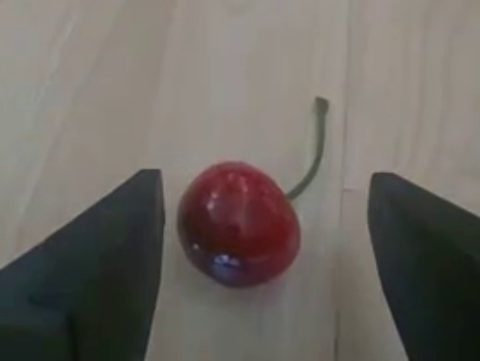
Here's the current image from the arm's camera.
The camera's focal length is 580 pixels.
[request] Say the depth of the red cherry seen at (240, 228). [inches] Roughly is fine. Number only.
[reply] 4
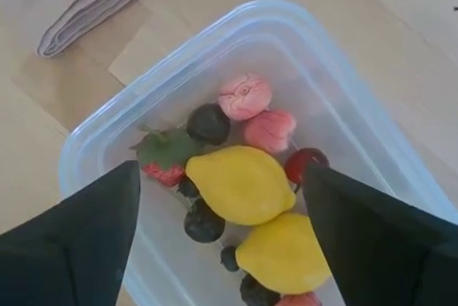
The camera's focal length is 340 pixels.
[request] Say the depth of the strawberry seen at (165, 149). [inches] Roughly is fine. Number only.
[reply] 8
